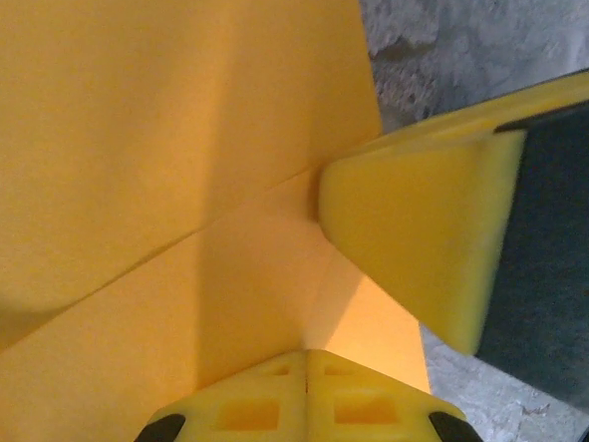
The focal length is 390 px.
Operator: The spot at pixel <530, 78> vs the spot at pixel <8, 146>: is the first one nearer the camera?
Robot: no
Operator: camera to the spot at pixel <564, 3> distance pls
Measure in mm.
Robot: 125
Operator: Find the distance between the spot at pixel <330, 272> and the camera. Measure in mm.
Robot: 92
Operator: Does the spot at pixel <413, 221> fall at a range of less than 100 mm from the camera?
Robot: yes
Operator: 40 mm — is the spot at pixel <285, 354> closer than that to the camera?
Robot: no
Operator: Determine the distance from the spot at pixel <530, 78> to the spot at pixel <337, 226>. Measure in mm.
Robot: 94
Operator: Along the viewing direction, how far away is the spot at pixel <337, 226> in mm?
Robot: 78
